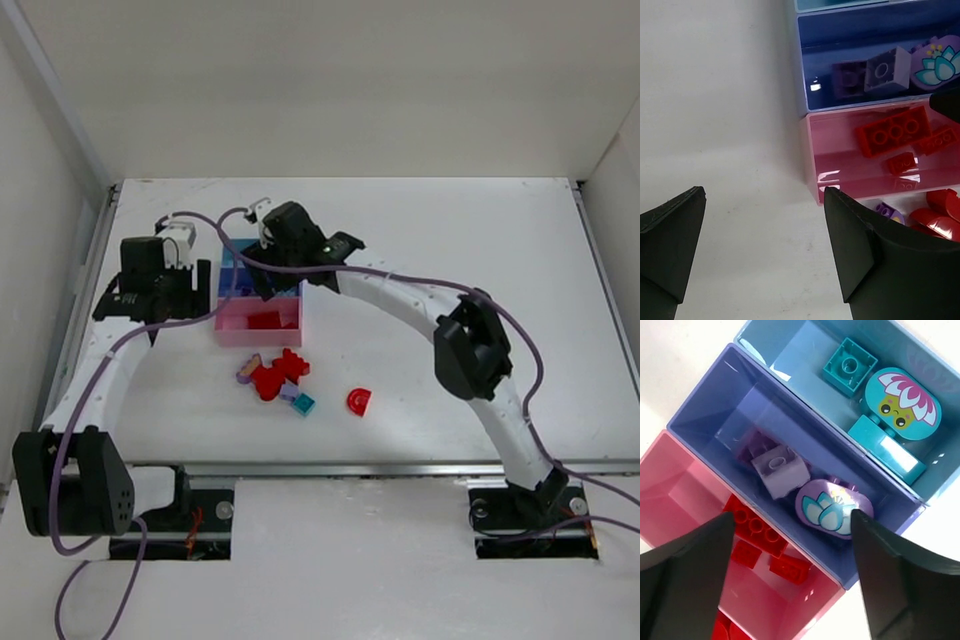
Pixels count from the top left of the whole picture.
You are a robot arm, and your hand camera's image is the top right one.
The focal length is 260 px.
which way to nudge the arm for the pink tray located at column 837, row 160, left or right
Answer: Right.
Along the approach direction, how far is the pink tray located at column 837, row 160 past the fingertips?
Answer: 9.2 cm in the pointing direction.
